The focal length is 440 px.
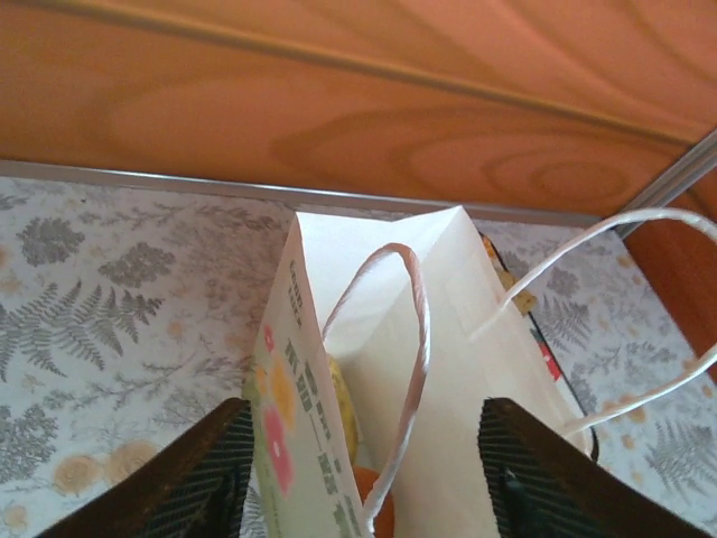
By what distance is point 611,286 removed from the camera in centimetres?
73.4

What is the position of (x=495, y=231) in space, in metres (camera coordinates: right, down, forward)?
(0.224, -0.059, 0.716)

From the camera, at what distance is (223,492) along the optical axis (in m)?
0.079

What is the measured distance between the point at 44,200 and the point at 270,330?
1.162 ft

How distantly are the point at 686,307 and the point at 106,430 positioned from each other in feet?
2.934

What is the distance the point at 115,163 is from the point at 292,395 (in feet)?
1.437

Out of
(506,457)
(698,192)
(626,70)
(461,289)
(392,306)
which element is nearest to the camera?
(506,457)

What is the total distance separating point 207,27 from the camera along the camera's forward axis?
438mm

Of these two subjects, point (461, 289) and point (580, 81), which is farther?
point (580, 81)

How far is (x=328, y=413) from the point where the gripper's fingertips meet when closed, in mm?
112

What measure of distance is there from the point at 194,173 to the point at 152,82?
133mm

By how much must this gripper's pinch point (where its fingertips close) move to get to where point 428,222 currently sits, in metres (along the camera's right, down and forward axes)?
(0.041, -0.061, 0.174)

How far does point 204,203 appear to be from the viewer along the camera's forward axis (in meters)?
0.544

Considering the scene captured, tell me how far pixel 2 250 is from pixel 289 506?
376mm

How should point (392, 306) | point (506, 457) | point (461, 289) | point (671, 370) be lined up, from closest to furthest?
point (506, 457) < point (461, 289) < point (392, 306) < point (671, 370)

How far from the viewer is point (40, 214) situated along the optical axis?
461 mm

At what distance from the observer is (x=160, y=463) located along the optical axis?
0.064 m

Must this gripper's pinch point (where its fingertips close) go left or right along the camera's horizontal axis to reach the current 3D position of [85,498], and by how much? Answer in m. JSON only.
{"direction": "left", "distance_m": 0.216}

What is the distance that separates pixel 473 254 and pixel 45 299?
40.0 centimetres

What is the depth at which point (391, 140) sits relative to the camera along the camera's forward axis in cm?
61.2

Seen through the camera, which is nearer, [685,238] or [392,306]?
[392,306]

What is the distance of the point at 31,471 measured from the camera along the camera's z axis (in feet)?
1.105

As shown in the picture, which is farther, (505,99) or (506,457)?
(505,99)

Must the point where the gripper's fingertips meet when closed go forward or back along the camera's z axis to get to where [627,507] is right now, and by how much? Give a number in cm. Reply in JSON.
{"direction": "back", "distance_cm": 4.3}

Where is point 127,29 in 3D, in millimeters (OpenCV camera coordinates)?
(-228, -233, 424)

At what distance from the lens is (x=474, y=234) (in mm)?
264

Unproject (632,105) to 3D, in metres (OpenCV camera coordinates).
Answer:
(0.411, -0.243, 0.650)
